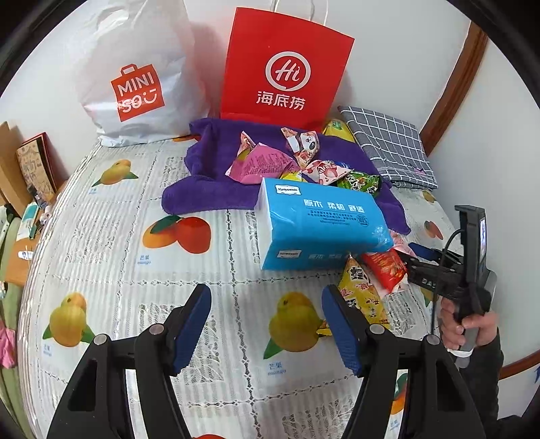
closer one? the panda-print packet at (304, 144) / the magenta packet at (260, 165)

magenta packet

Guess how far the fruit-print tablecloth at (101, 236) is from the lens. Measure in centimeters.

19.8

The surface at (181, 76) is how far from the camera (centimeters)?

24.5

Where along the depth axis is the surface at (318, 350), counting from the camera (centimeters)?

17.5

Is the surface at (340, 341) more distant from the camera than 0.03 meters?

Yes.

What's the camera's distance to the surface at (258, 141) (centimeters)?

37.6

